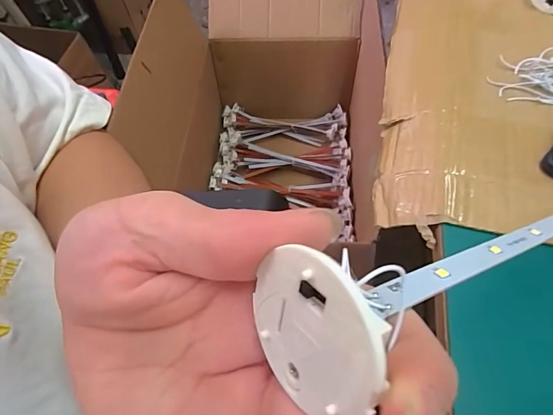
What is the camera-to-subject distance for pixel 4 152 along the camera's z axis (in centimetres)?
21.5

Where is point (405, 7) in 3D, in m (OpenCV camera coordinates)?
(0.127, -0.198, 0.387)

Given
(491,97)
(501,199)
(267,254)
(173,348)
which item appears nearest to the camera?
(267,254)

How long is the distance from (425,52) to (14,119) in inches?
12.87

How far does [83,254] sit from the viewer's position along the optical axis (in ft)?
0.374

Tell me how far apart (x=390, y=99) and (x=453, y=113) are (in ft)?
0.176

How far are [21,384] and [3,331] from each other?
32 millimetres

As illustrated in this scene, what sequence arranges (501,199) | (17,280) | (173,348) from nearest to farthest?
(173,348) → (17,280) → (501,199)

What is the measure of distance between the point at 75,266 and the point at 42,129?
0.582 ft

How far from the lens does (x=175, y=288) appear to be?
0.109 metres

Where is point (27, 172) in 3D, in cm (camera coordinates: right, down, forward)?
(-15.8, -2.2, 23.7)

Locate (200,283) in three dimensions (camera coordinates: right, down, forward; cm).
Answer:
(-2.2, 2.1, 10.9)

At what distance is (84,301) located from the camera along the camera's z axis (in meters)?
0.114

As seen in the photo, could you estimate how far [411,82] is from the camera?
0.338 m

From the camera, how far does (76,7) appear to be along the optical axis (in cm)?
117.0

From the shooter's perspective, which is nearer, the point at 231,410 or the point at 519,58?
the point at 231,410

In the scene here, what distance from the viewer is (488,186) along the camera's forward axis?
0.908 feet

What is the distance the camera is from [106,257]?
0.111 metres

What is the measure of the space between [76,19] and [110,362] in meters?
1.369

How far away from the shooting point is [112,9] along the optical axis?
127.2 cm

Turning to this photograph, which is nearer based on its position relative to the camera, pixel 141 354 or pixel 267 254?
pixel 267 254

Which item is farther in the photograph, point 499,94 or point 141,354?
point 499,94
